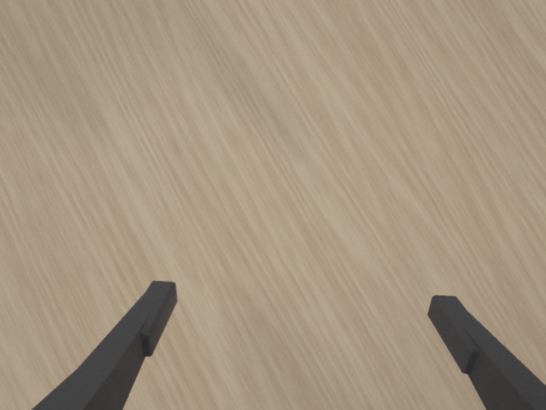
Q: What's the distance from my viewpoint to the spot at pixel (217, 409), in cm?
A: around 15.7 centimeters
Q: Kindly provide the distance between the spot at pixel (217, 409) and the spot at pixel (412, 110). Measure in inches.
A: around 7.1 inches
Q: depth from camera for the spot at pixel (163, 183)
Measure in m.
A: around 0.167 meters
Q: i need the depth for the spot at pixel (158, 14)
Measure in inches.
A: around 6.8 inches
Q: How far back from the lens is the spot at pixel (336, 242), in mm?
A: around 162 millimeters
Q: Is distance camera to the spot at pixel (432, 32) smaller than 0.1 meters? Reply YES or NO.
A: NO
